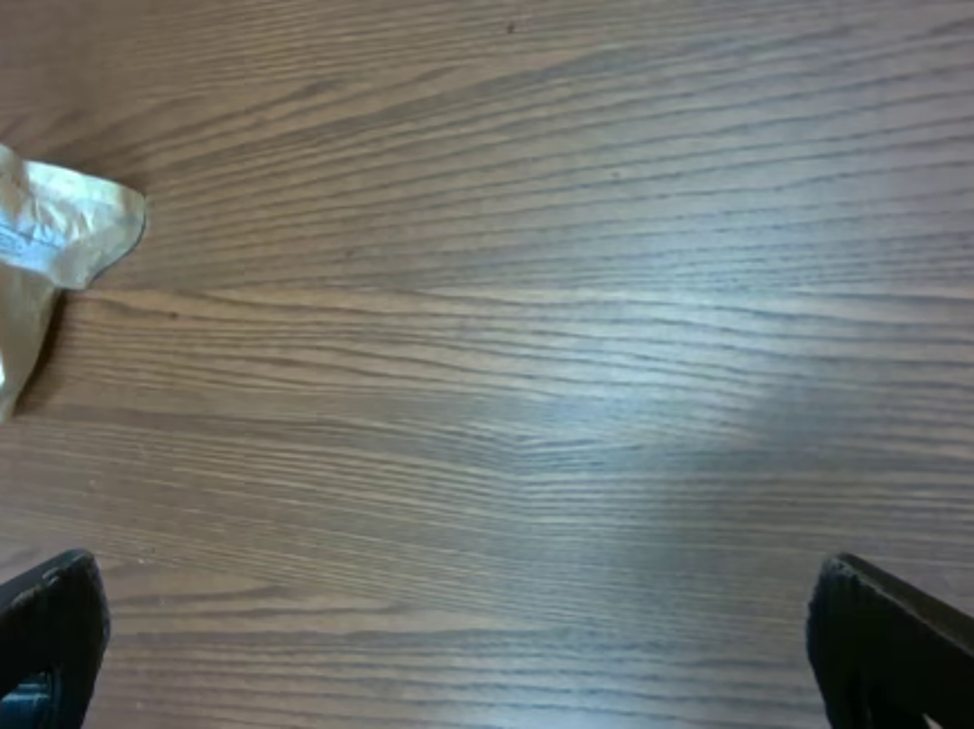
- How big is the sideways gap from the hand to the beige bag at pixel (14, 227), and which way (mm)?
= 258 to the left
- What's the distance to the beige bag from the camera position (mm)? Digits only.
= 422
